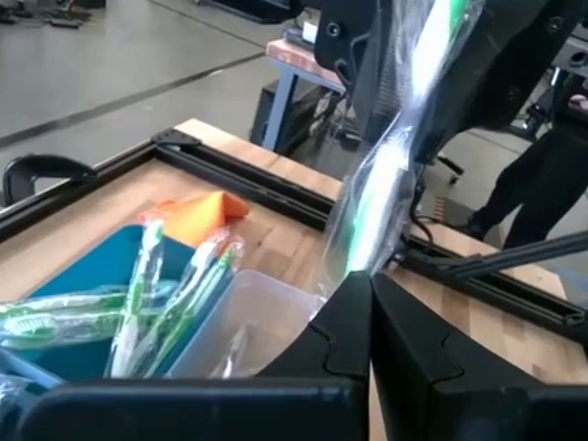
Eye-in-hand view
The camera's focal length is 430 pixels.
Q: Determine the distance from pixel column 163, row 188 to pixel column 67, row 365. I need it in inches.
A: 13.7 inches
Q: distance from camera to pixel column 163, row 188 (inches)?
A: 25.4 inches
Q: What depth would a depth sensor at the camera report for pixel column 95, row 145 (inches)?
A: 92.0 inches
Q: depth of pixel column 67, row 365
I need it in inches.
A: 13.2 inches
Q: In this image, is pixel column 474, row 76 over 8.4 inches away from the camera? Return a boolean.
A: False
Q: Taking depth into account, what's the distance between pixel column 95, row 145 and pixel column 341, row 41 (inches)?
A: 96.6 inches
